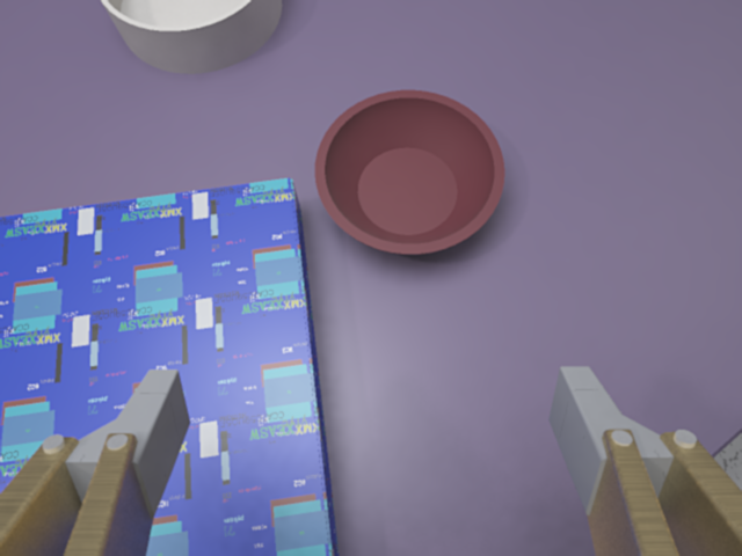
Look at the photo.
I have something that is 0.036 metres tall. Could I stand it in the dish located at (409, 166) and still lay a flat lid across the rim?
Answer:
no
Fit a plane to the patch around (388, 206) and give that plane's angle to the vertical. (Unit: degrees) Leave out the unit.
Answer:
90
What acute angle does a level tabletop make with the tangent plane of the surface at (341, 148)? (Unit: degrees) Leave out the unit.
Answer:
59
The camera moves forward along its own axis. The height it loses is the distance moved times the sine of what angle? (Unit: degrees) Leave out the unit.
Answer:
69
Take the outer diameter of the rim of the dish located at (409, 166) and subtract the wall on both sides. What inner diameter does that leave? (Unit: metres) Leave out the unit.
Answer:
0.082
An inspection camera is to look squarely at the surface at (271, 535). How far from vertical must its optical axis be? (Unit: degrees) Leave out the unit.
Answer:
0
